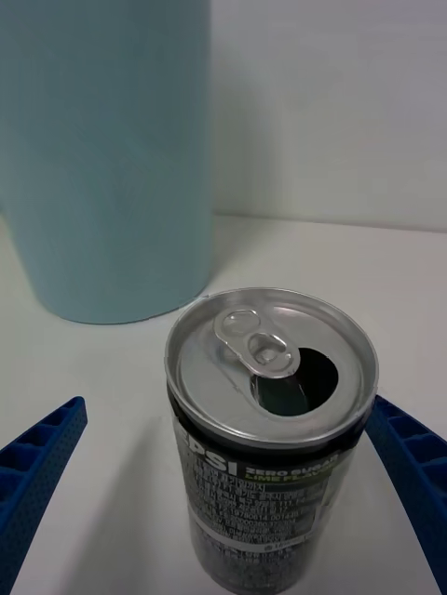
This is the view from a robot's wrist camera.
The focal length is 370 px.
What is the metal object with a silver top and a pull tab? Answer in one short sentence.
It is an opened Pepsi Zero Sugar can.

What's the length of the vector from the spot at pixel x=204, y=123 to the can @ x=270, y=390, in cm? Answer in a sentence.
They're about 19.5 cm apart.

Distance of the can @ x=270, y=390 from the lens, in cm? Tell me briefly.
Roughly 8.5 cm from the viewpoint.

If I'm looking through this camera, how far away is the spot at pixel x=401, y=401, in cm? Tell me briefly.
Depth: 20.3 cm.

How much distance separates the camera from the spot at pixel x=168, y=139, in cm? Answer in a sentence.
It's 20.5 cm away.

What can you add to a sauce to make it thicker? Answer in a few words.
A cornstarch and water slurry

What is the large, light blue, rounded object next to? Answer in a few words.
A drink can

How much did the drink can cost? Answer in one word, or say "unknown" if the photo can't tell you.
Unknown

